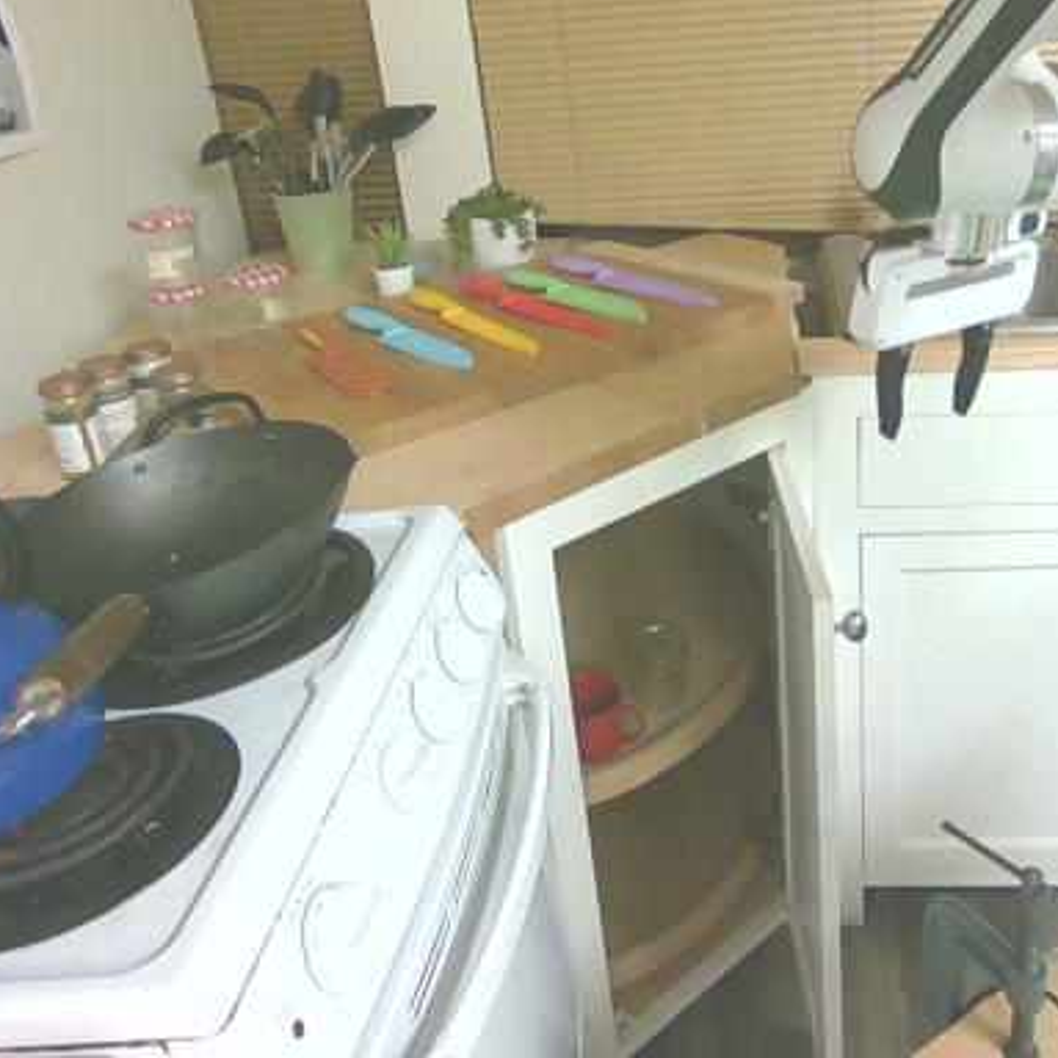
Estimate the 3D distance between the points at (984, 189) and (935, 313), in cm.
17.4
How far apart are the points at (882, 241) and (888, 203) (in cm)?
10.3
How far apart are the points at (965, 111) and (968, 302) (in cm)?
26.6
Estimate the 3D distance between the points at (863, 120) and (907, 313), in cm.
18.6
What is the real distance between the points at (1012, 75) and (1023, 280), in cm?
23.0
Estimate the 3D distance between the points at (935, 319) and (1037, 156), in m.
0.197
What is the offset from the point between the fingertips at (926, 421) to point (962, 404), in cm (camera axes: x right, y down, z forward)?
3.6, -1.5, 1.1
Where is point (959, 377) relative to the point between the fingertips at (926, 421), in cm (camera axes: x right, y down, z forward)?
3.3, -4.1, 0.7
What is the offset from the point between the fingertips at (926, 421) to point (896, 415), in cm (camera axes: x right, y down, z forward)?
-3.7, -0.6, -4.3
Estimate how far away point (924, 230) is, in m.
0.910
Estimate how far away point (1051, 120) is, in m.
0.780
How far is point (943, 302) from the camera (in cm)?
93.9
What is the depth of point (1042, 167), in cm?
78.2
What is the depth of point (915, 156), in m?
0.754
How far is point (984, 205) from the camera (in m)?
0.797
